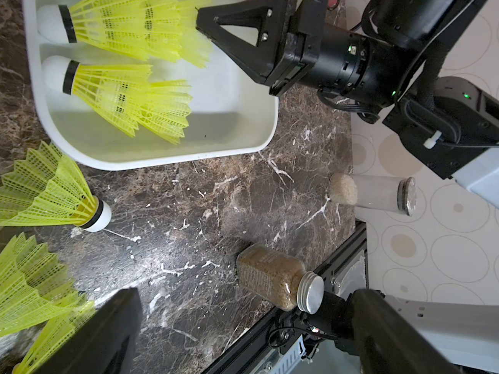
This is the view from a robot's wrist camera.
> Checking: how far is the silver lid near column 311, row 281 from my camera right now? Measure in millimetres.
about 306mm
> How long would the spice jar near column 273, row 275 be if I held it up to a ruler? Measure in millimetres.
about 118mm
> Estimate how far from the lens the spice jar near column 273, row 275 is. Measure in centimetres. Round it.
about 32cm
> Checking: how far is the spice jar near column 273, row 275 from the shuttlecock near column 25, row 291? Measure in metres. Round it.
about 0.24m
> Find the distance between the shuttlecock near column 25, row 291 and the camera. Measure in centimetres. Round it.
about 17cm
